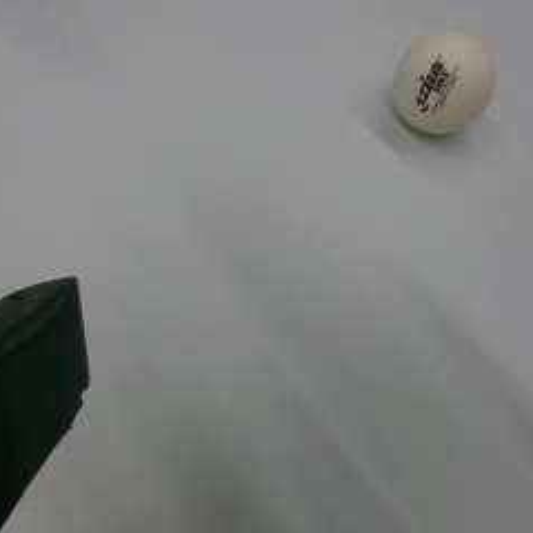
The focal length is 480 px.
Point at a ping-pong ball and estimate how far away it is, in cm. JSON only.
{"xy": [445, 72], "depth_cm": 17.9}
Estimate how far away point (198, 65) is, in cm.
20.9
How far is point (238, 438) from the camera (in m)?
0.137
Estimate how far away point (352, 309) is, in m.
0.162
